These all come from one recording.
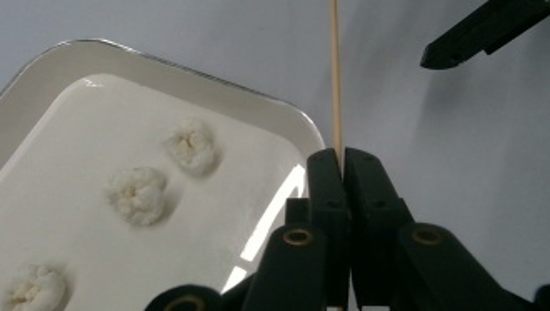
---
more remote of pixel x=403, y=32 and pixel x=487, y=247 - Pixel x=403, y=32
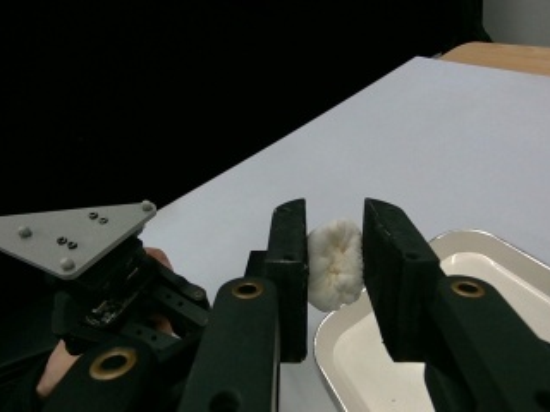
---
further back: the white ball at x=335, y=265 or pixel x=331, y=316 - Pixel x=331, y=316
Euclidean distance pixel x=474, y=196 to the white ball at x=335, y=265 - 26 centimeters
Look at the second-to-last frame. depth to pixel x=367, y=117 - 16 centimeters
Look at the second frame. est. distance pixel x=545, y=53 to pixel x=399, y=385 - 47 centimeters
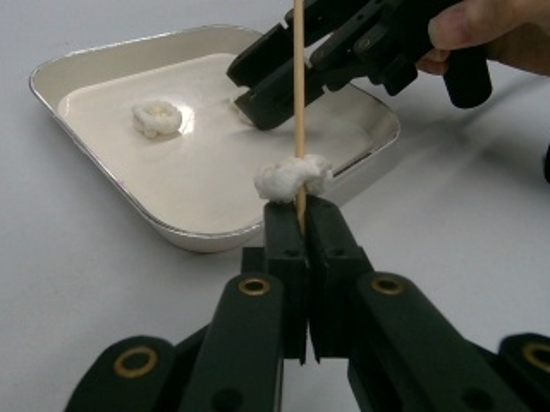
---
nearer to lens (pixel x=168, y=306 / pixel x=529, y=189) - Pixel x=168, y=306
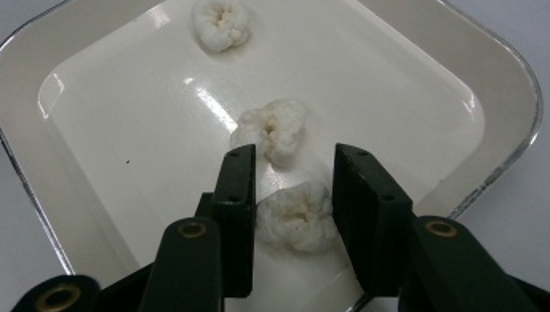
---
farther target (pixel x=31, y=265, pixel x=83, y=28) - Pixel x=83, y=28
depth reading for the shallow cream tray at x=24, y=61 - 13 centimeters
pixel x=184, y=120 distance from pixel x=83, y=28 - 6 centimeters
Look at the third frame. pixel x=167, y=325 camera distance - 12 centimeters
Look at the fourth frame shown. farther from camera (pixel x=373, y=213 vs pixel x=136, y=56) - Pixel x=136, y=56
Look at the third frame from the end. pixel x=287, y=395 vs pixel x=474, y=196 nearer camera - Pixel x=287, y=395
